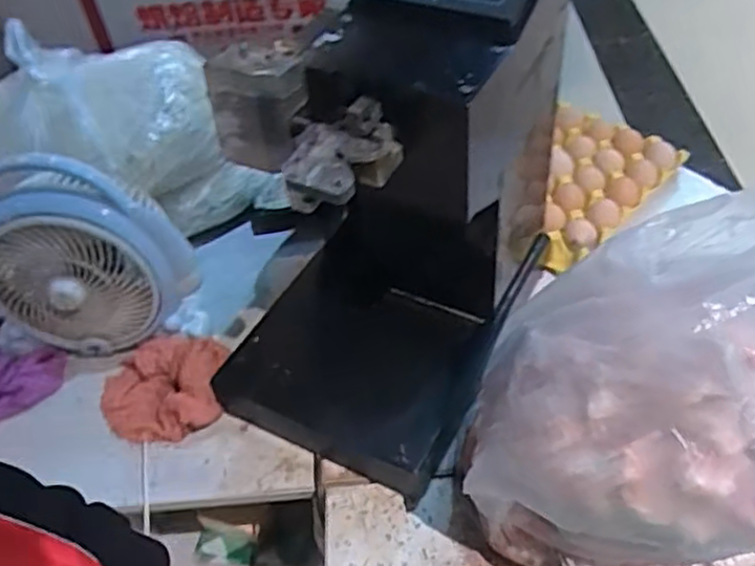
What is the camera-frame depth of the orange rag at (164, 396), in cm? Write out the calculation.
Opposite edges: (100, 403), (219, 404)
Actual span across the line of sight ≈ 13.5 cm
Span in the image = √((219 − 100)² + (404 − 403)²) = 119 px
Focal length ≈ 720 px
Distance from the camera = focal length × actual span ÷ span in the image = 720 × 13.5 ÷ 119 = 81.7 cm
